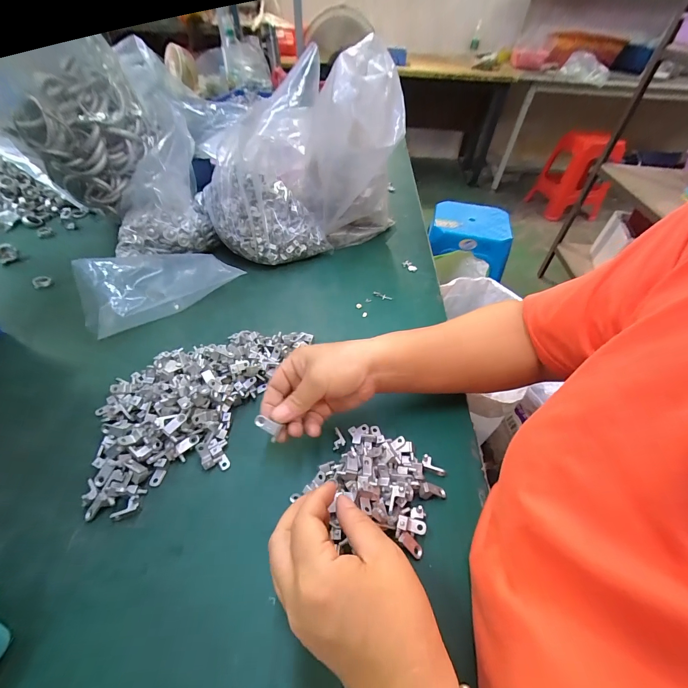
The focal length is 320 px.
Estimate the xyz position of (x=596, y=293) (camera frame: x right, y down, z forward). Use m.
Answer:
(0.187, -0.037, 0.236)

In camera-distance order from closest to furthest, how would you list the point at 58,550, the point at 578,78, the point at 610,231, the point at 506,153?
the point at 58,550, the point at 610,231, the point at 578,78, the point at 506,153

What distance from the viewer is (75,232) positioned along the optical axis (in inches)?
24.45

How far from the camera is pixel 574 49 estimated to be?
1.466 m

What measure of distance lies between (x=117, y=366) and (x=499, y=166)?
8.204 ft

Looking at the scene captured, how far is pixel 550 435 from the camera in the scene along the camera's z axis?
0.203m

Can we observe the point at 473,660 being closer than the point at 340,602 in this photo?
No

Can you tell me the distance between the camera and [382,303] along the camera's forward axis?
0.485 metres

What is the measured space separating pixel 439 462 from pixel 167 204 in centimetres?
56.2

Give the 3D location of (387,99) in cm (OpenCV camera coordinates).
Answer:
(6.2, -34.8, 45.4)

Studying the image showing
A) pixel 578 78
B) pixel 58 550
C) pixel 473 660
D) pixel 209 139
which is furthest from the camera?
pixel 578 78

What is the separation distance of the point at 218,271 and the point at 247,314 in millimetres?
72

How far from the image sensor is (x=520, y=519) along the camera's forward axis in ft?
0.639

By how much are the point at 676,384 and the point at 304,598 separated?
0.208m

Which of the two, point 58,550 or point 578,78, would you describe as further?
point 578,78

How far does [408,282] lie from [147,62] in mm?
1073

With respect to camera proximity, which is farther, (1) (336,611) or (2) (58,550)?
(2) (58,550)

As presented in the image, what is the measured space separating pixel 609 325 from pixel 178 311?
475 millimetres

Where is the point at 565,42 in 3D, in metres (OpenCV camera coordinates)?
(0.997, -1.357, 1.437)

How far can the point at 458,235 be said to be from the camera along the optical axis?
3.691ft

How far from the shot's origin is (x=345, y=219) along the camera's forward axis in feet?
1.815

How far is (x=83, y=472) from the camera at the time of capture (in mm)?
295

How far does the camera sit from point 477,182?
7.376 ft
